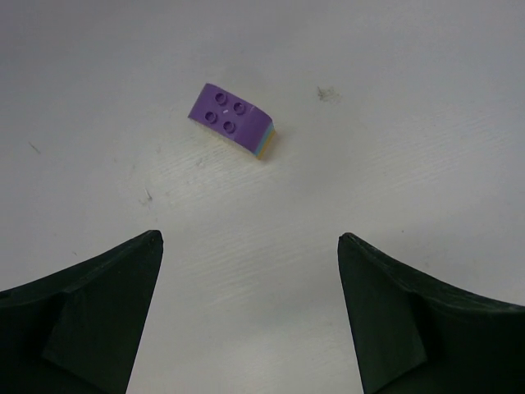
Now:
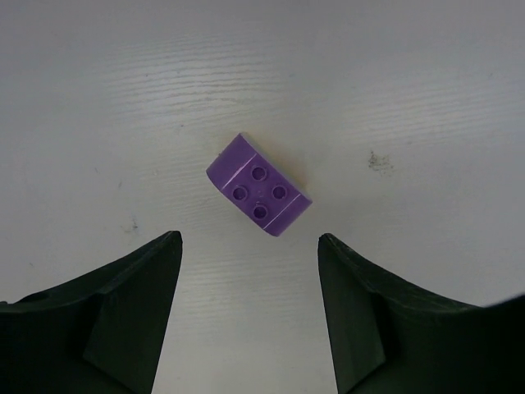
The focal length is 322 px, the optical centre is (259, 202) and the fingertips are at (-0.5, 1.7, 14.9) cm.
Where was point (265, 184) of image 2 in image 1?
[227, 105]
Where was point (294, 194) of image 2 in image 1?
[250, 106]
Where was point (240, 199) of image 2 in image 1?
[212, 121]
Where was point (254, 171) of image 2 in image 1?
[216, 97]
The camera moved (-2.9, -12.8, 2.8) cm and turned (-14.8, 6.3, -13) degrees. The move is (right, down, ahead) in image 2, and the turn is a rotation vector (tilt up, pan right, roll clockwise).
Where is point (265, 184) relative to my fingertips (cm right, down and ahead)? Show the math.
Match in image 1: (227, 105)
Lens distortion: small
Without the rotation = (227, 105) rotated by (14.8, -6.3, 13) degrees = (221, -8)
Shift in y = -8 - 184 = -192 px
Pixels from centre = -8 - 202 = -210 px
Depth = (focal length * move down - pixels from centre * move ahead) / shift = (322 * (-12.8) - (-210) * 2.8) / (-192) = (-4121.6 - (-588)) / (-192) = -3533.6 / (-192) = 18.4 cm
Right of the camera = (x - centre x) * depth / focal length = (265 - 259) * 18.4 / 322 = 0.3 cm
Down from the camera = (y - centre y) * depth / focal length = (184 - 202) * 18.4 / 322 = -1.0 cm
From the fingertips = (right, down, depth) - fingertips = (0.3, -1.0, 18.4) - (-0.5, 1.7, 14.9) = (0.8, -2.7, 3.5) cm
Between the fingers? no
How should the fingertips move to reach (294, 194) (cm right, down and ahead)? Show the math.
Match in image 1: (250, 106)
Lens distortion: small
Without the rotation = (250, 106) rotated by (14.8, -6.3, 13) degrees = (246, 1)
Shift in y = 1 - 194 = -193 px
Pixels from centre = 1 - 202 = -201 px
Depth = (focal length * move down - pixels from centre * move ahead) / shift = (322 * (-12.8) - (-201) * 2.8) / (-193) = (-4121.6 - (-562.8)) / (-193) = -3558.8 / (-193) = 18.4 cm
Right of the camera = (x - centre x) * depth / focal length = (294 - 259) * 18.4 / 322 = 2.0 cm
Down from the camera = (y - centre y) * depth / focal length = (194 - 202) * 18.4 / 322 = -0.5 cm
From the fingertips = (right, down, depth) - fingertips = (2.0, -0.5, 18.4) - (-0.5, 1.7, 14.9) = (2.5, -2.2, 3.5) cm
Between the fingers? no
